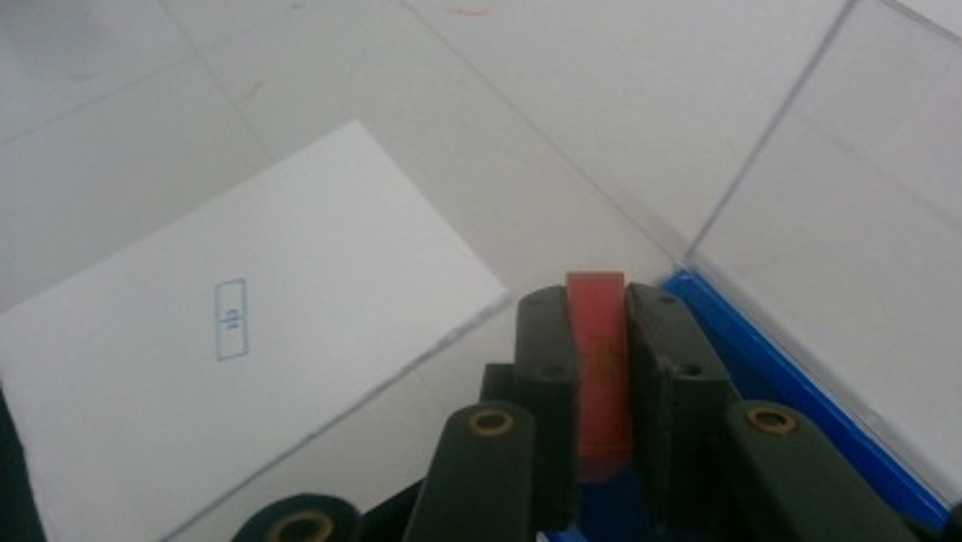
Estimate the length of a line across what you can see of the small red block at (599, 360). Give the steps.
True span: about 4.1 cm
Edges: (594, 273), (608, 479)
Span in pixels = sqrt((608 - 594)^2 + (479 - 273)^2) = 206 px
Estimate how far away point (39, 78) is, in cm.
24.9
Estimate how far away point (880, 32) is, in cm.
24.3
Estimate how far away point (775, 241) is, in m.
0.195
